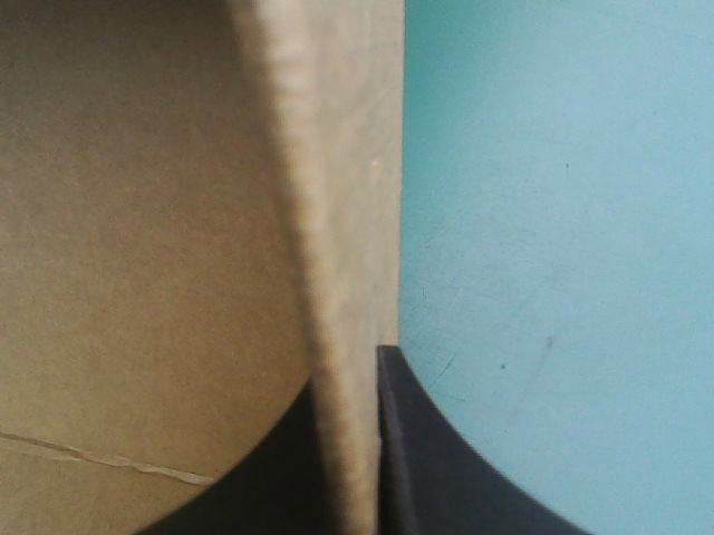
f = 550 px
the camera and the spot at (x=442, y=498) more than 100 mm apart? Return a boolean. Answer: false
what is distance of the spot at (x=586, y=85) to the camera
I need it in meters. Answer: 0.476
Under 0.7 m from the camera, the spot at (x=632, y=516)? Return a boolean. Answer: true
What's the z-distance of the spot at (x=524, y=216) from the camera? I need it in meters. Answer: 0.436
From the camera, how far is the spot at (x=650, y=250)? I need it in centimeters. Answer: 41.7
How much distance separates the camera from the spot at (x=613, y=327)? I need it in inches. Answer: 15.7
